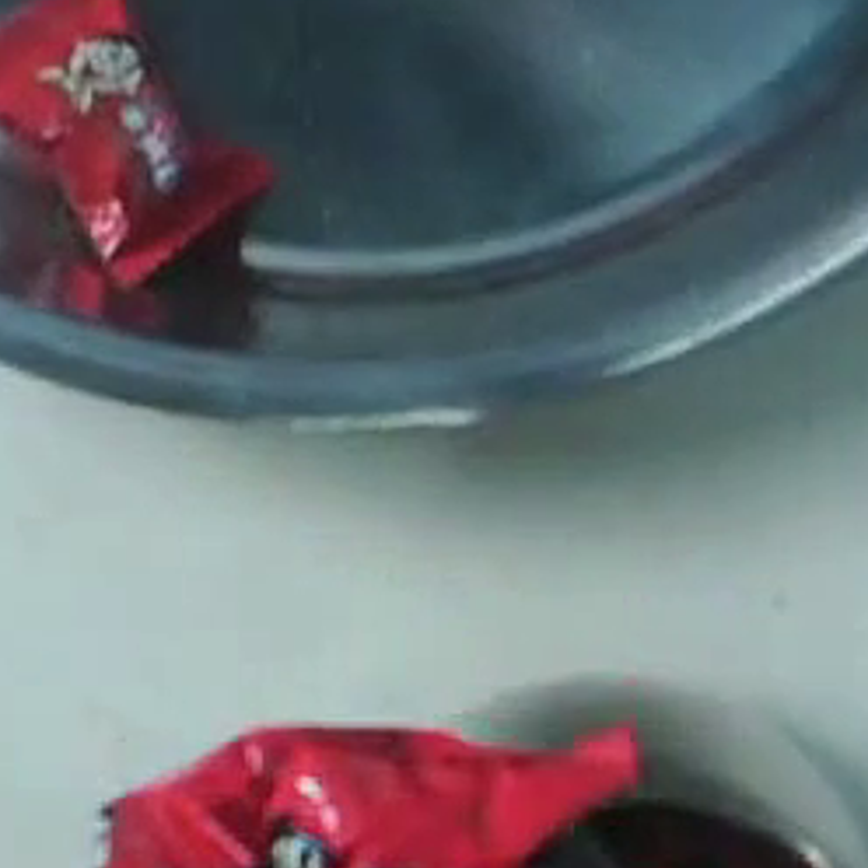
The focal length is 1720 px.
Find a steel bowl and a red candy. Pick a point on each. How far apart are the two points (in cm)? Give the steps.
Steel bowl: at (603, 33), depth: about 25.0 cm
Red candy: at (68, 75), depth: about 24.2 cm
Difference across the image: about 7.6 cm
Depth difference = 25.0 - 24.2 = 0.8 cm
Total distance = sqrt(difference across the image^2 + depth difference^2) = sqrt(7.6^2 + 0.8^2) = 7.6 cm
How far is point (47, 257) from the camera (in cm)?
24.0
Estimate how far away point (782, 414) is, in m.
0.245
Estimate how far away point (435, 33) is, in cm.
25.2
